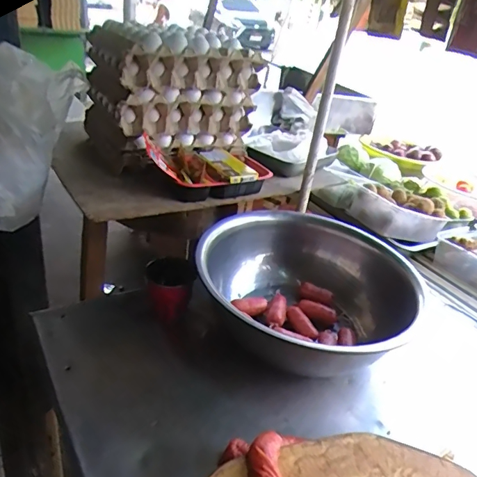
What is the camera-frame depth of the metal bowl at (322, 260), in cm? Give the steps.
Edge pixels: (206, 290), (427, 290)
Real size across the line of sight ≈ 38.2 cm
Size in pixels = 427 − 206 = 221 px
Focal length ≈ 450 px
Distance = focal length × real size ÷ size in pixels = 450 × 38.2 ÷ 221 = 77.8 cm
